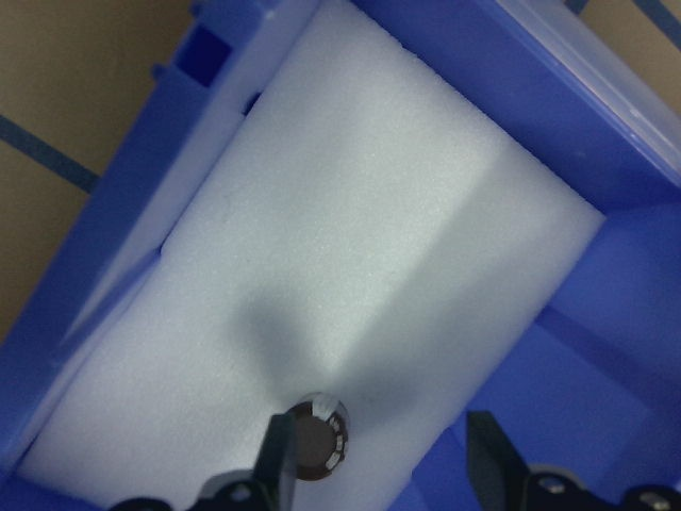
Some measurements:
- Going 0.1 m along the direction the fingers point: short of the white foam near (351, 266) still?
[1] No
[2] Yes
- [1]
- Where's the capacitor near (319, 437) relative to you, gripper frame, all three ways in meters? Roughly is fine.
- Left by 0.02 m, then up by 0.01 m, then back by 0.02 m
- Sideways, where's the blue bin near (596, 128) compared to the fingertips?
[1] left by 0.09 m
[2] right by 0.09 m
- [2]
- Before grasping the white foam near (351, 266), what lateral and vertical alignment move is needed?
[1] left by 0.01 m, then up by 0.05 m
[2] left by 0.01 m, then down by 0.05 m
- [1]
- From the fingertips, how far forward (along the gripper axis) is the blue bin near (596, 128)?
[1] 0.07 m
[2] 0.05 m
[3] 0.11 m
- [2]
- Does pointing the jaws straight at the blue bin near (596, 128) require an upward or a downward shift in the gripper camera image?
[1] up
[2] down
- [1]
